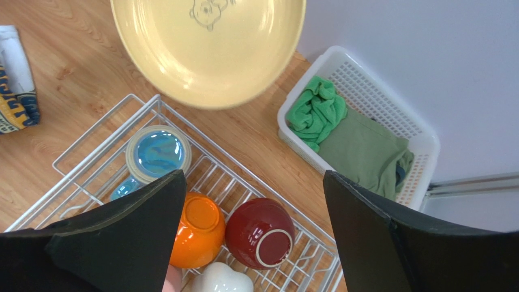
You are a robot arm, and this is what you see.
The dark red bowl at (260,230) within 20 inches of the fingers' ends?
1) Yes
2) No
1
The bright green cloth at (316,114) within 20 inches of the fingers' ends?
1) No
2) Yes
2
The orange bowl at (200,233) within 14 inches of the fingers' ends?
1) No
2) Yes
2
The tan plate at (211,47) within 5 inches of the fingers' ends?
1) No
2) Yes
1
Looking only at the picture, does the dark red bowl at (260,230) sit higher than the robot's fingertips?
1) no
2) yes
1
